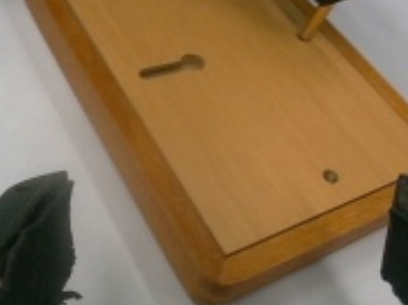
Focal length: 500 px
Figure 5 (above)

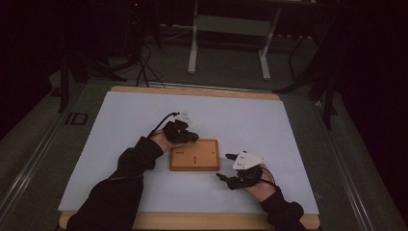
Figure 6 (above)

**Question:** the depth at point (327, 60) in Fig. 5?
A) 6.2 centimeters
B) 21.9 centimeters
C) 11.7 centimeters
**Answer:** B

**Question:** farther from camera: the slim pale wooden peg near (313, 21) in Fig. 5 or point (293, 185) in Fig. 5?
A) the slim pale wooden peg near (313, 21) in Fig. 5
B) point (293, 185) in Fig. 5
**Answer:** A

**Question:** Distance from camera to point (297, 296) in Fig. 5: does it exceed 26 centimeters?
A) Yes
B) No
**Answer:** B

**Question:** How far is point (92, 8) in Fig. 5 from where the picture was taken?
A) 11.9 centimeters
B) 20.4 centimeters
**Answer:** B

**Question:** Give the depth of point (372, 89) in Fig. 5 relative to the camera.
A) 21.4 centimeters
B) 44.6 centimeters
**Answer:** A

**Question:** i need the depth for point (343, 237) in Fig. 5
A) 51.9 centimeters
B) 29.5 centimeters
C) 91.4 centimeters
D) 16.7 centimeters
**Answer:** D

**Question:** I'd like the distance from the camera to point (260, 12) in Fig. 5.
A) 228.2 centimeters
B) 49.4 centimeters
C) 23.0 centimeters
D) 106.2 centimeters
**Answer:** C

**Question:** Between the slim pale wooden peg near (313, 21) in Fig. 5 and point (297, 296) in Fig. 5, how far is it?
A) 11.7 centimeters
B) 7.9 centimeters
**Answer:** A

